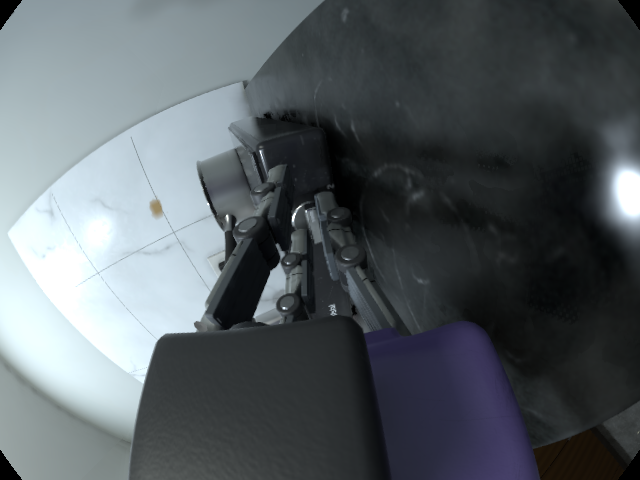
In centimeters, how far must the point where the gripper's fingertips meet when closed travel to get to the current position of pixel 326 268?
9.3

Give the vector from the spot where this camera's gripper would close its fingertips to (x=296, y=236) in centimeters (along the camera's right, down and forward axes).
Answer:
(-1.1, 1.0, 1.8)

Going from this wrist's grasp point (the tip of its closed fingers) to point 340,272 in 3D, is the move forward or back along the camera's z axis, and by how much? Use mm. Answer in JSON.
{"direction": "back", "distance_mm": 46}

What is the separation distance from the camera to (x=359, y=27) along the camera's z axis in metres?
0.08

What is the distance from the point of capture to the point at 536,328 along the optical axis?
0.06 m

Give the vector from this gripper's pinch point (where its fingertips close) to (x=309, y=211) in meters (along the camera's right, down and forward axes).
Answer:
(-0.001, -0.008, 0.009)

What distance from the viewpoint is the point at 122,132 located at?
13.94 inches

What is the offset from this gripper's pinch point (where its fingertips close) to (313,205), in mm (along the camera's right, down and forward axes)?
(2, -13, 11)

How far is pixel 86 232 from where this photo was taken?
39.0cm

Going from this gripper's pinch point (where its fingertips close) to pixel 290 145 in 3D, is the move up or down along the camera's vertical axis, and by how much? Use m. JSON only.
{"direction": "up", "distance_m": 0.056}

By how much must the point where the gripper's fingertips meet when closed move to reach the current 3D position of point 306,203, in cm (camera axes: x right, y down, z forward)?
(-0.4, -1.5, 1.7)

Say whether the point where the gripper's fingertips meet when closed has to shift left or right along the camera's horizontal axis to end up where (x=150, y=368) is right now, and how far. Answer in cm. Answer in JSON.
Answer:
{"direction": "left", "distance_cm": 1.7}

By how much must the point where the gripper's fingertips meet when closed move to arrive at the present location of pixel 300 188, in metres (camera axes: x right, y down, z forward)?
(-0.009, -0.028, 0.025)

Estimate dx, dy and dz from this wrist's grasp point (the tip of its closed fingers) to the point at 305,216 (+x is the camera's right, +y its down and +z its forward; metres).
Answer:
(-0.005, -0.006, 0.023)

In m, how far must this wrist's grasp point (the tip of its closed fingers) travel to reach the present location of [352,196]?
0.05

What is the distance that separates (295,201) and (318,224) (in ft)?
0.09

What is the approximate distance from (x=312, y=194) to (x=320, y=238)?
0.115ft

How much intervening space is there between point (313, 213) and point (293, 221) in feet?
0.07

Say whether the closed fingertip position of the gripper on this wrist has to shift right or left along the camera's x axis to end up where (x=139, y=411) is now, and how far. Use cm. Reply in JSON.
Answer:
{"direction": "left", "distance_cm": 1.7}

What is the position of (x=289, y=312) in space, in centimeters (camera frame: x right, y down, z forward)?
(-1.6, 3.9, 12.0)
